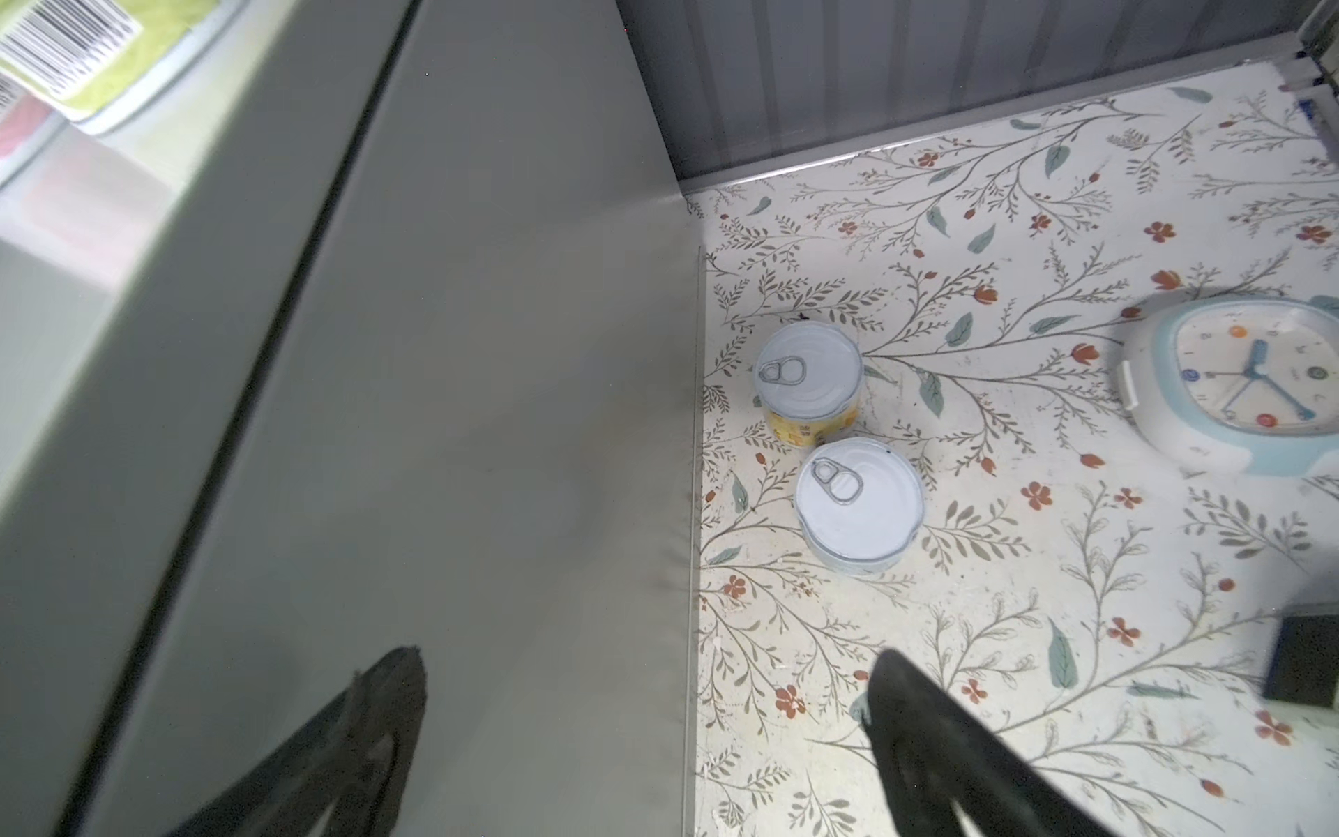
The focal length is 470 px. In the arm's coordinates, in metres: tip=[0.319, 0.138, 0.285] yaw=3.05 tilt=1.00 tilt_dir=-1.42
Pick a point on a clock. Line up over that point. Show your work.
Clock: pixel (1201, 396)
Going straight down, the gripper lands at: (782, 673)
Offset right in the image ≈ 0.264 m
Offset up in the image ≈ 0.134 m
Image right, in the arm's axes = (cos(yaw), sin(yaw)) = (cos(3.05), sin(3.05)) = (-0.996, 0.091)
Image up, in the arm's axes = (-sin(yaw), cos(yaw)) = (-0.091, -0.996)
Move = offset right × image right + offset up × image up = 0.264 × (-0.996, 0.091) + 0.134 × (-0.091, -0.996) = (-0.275, -0.109) m
New position = tip + move = (0.319, 0.138) + (-0.275, -0.109) = (0.044, 0.029) m
Length of the move = √((-0.275)² + (-0.109)²) = 0.296 m
Already lined up (within 0.02 m)? 0.296 ≥ 0.02, so no
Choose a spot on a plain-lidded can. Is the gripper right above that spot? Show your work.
Plain-lidded can: pixel (811, 367)
Going straight down, the gripper lands at: (782, 673)
Offset right in the image ≈ 0.053 m
Offset up in the image ≈ 0.182 m
Image right, in the arm's axes = (cos(yaw), sin(yaw)) = (cos(3.05), sin(3.05)) = (-0.996, 0.091)
Image up, in the arm's axes = (-sin(yaw), cos(yaw)) = (-0.091, -0.996)
Move = offset right × image right + offset up × image up = 0.053 × (-0.996, 0.091) + 0.182 × (-0.091, -0.996) = (-0.069, -0.176) m
New position = tip + move = (0.319, 0.138) + (-0.069, -0.176) = (0.250, -0.038) m
Length of the move = √((-0.069)² + (-0.176)²) = 0.189 m
Lined up (within 0.02 m)? 0.189 ≥ 0.02, so no
